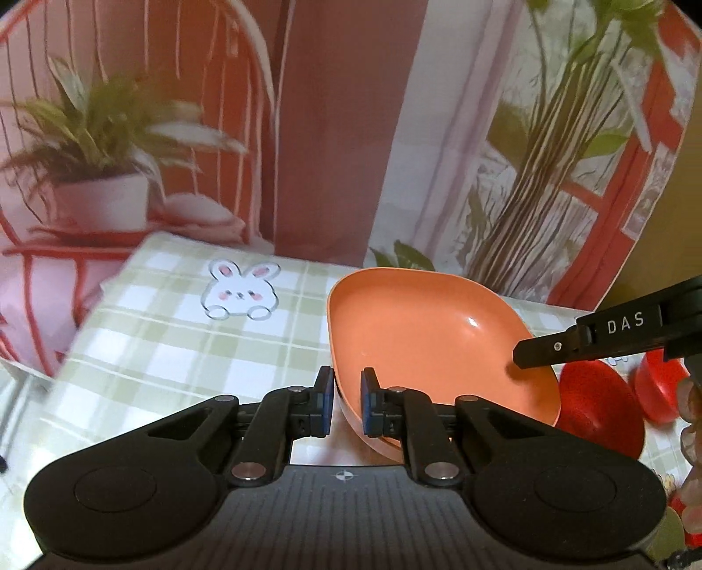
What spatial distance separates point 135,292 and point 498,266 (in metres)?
0.40

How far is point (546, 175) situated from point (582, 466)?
0.32 meters

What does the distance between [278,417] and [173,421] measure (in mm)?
30

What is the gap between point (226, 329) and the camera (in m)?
0.26

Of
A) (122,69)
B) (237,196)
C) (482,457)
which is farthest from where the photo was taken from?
(237,196)

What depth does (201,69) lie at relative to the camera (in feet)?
0.67

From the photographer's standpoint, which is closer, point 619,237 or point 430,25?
point 430,25

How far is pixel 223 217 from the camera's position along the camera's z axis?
327 mm

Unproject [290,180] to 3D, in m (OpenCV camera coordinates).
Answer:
(-0.057, -0.113, 0.298)

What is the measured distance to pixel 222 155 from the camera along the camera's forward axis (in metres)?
0.27

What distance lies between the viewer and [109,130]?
8.80 inches

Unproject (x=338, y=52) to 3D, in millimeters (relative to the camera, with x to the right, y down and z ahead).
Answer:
(-9, -194, 206)

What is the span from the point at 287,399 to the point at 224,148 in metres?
0.26

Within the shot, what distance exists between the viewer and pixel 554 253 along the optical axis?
13.72 inches

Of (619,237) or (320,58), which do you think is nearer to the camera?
(320,58)

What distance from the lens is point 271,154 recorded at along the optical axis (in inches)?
10.82

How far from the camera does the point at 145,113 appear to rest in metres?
0.22

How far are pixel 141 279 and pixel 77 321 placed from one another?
19.6 centimetres

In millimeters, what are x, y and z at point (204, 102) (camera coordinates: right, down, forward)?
(-127, -170, 228)

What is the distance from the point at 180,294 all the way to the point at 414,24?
31.1cm

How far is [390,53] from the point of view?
0.21 meters

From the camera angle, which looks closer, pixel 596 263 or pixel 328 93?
pixel 328 93

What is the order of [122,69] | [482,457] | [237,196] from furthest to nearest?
[237,196] → [122,69] → [482,457]
